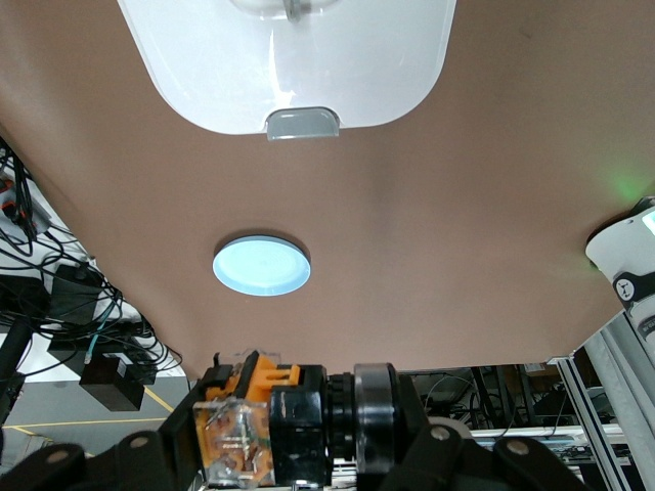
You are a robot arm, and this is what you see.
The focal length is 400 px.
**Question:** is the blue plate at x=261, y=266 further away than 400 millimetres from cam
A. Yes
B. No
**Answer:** A. Yes

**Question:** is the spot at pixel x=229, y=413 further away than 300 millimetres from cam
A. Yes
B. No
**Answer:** B. No

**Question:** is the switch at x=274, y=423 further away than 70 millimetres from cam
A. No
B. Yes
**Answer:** B. Yes

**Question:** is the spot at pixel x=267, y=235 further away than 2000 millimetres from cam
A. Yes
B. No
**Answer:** B. No

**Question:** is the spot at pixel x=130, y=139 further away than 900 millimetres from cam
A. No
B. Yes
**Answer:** A. No

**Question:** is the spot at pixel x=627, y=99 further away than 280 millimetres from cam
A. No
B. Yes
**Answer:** B. Yes

